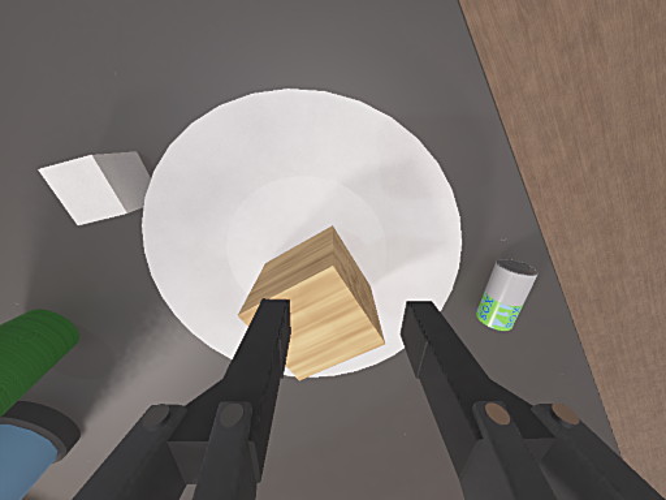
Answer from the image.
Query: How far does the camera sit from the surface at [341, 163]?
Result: Approximately 0.153 metres.
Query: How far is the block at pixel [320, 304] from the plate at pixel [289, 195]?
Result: Approximately 0.079 metres.
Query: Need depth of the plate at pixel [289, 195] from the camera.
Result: Approximately 0.167 metres.
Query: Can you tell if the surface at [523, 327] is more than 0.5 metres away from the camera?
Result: No.
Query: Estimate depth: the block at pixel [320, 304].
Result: Approximately 0.130 metres.
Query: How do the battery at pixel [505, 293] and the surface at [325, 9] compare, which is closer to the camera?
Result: The surface at [325, 9].
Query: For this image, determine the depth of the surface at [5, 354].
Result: Approximately 0.175 metres.
